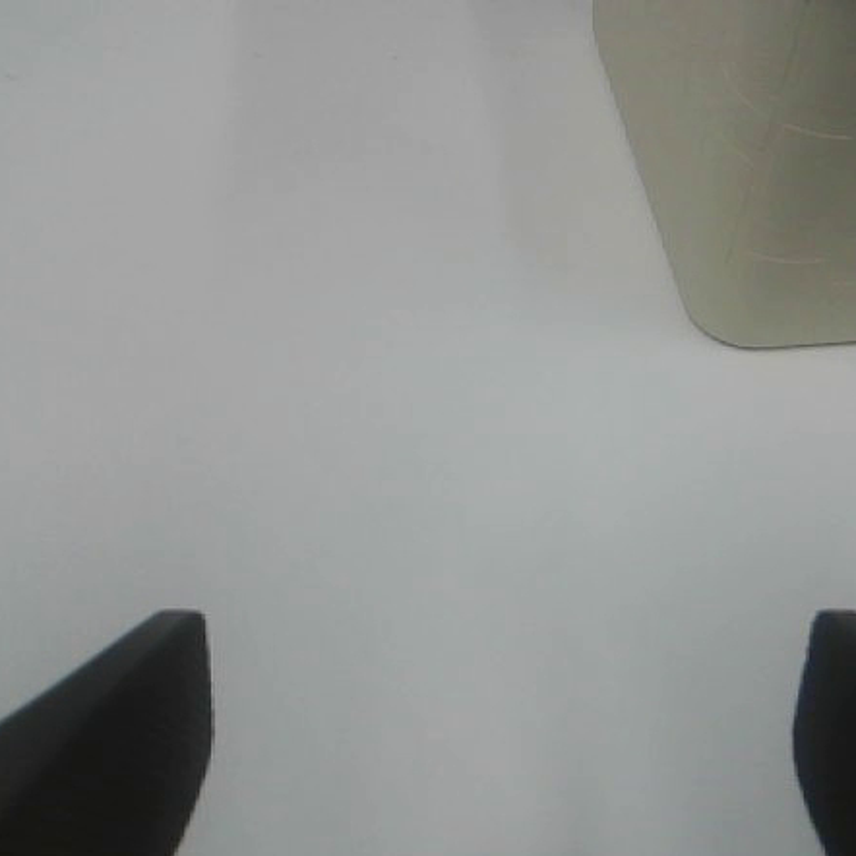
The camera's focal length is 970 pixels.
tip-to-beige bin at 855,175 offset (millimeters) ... 137 right, then 32 up, then 272 forward
